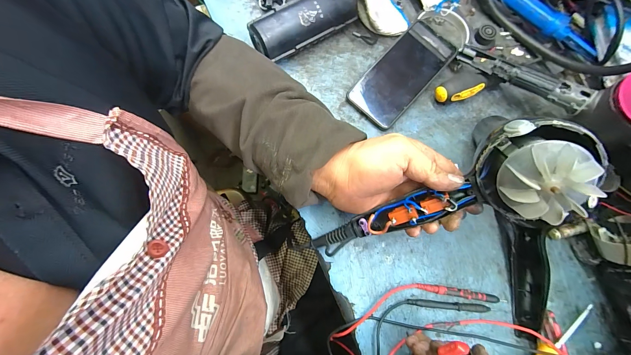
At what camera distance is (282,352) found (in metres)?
0.486

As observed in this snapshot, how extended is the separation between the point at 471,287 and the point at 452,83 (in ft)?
0.865

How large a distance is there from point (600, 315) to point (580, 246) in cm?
8.2

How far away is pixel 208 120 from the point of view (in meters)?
0.301

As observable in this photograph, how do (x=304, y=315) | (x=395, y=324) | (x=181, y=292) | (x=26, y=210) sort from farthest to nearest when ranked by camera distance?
(x=304, y=315), (x=395, y=324), (x=181, y=292), (x=26, y=210)

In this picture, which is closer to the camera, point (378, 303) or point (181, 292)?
point (181, 292)

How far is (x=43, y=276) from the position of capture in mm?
155

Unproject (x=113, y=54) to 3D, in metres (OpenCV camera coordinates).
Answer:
(-0.155, -0.094, 0.207)

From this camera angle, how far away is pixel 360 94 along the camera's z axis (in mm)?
372

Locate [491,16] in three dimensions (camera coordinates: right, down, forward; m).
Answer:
(0.285, -0.260, 0.434)

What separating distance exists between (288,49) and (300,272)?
383mm

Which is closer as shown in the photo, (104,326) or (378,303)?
(104,326)

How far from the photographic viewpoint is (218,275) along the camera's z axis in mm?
310

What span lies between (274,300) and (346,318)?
0.582 feet

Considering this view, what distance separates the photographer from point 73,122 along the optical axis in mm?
171

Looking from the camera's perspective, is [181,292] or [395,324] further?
[395,324]

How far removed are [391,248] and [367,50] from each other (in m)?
0.287

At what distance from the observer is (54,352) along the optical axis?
0.475ft

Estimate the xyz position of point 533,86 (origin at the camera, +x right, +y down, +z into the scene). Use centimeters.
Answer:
(28.4, -11.8, 35.0)

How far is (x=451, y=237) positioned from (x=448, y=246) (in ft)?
0.043

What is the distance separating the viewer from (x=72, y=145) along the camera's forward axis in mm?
172

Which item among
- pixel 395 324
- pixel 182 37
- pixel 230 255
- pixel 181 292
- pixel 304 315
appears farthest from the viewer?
pixel 304 315

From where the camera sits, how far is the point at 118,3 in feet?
0.681
